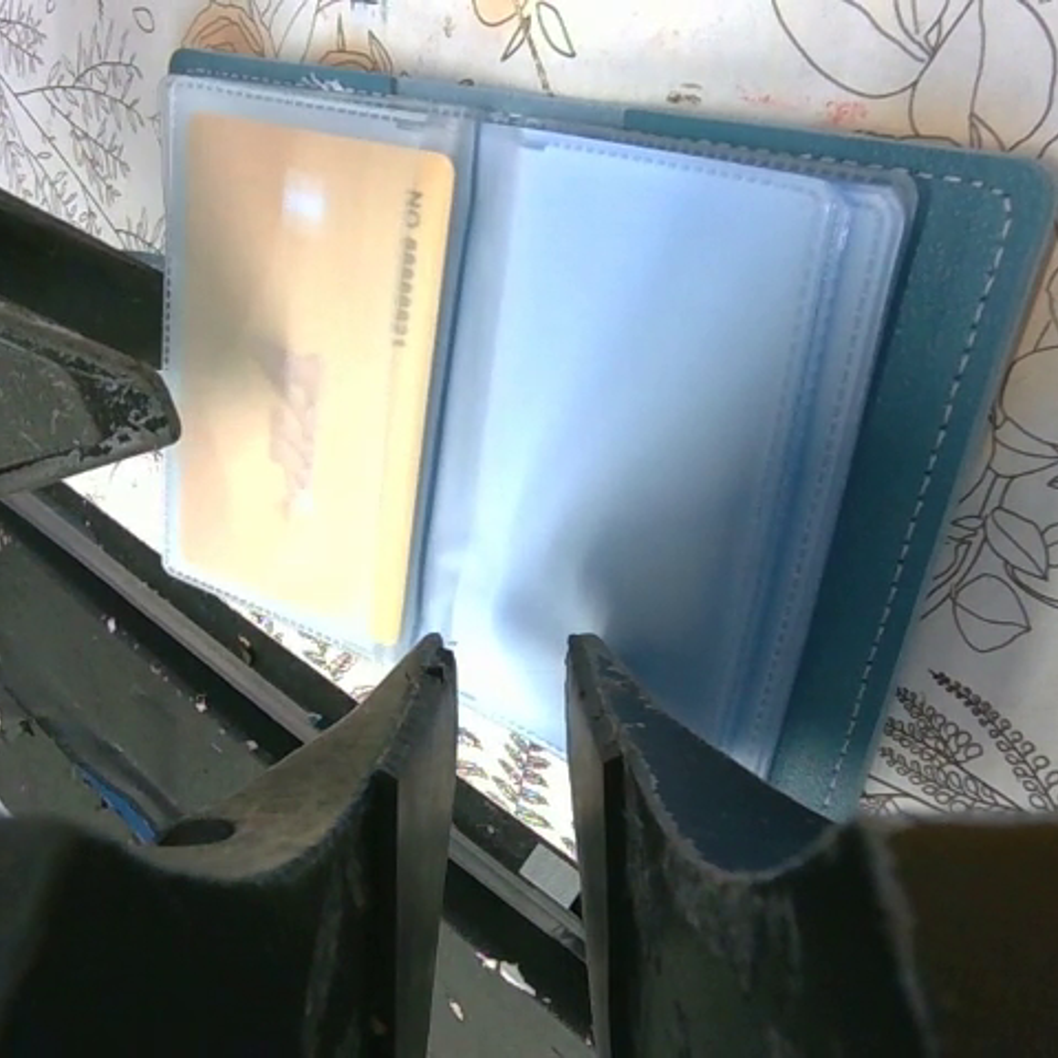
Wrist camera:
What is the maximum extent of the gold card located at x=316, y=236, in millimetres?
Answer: 87mm.
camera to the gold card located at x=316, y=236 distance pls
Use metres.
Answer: 0.160m.
